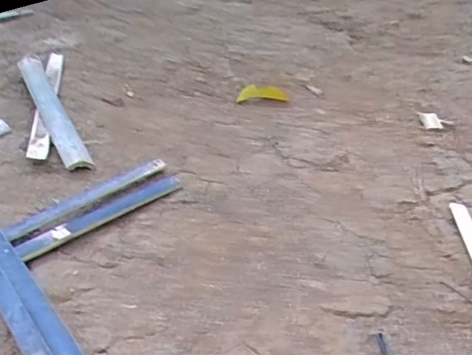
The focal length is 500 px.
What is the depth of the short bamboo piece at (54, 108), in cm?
92.9
